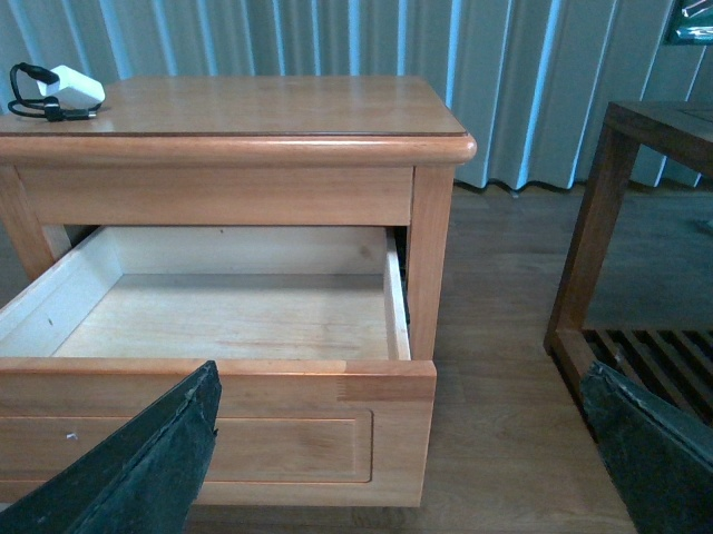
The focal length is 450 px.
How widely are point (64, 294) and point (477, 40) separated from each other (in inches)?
56.77

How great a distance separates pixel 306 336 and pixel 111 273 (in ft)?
0.872

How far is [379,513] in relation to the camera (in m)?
0.603

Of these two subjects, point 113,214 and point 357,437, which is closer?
point 357,437

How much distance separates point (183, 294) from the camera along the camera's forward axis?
1.718 feet

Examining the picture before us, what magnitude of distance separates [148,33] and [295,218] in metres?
1.238

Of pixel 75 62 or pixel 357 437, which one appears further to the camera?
pixel 75 62

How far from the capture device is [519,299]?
1055mm

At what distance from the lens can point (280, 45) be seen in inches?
54.82

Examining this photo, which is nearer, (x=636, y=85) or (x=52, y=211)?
(x=52, y=211)

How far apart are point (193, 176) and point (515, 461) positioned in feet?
1.995

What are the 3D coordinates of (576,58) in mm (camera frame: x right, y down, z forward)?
(718, -703, 1440)

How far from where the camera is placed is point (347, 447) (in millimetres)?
306

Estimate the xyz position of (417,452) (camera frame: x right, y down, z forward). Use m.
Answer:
(0.042, 0.125, 0.307)

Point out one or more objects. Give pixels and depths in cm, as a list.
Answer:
- dark wooden table (596, 218): 72.8 cm

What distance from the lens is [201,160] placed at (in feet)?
1.297

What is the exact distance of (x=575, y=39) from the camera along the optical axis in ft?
4.644

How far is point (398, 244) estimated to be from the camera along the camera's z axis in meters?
0.514
